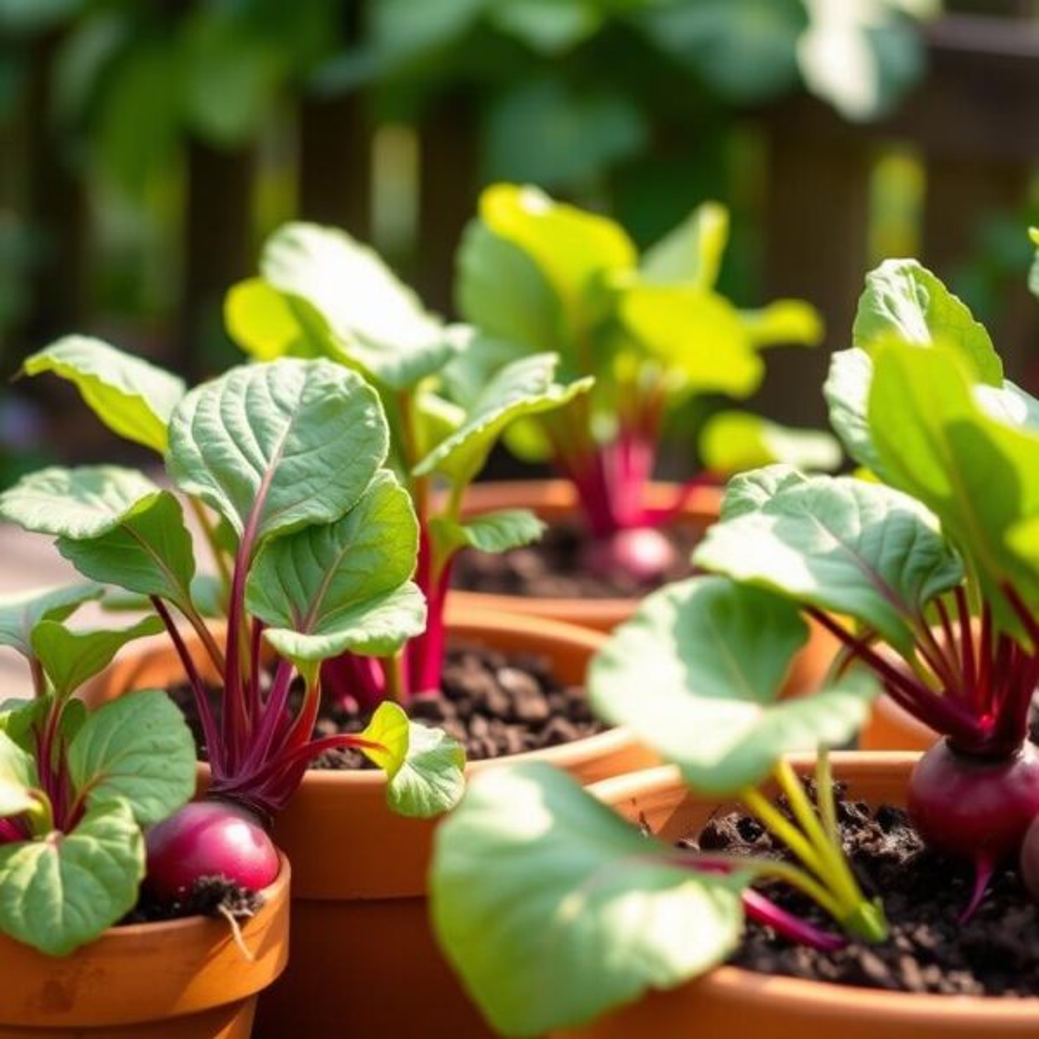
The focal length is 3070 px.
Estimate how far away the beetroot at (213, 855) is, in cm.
108.5
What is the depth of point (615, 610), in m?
1.563
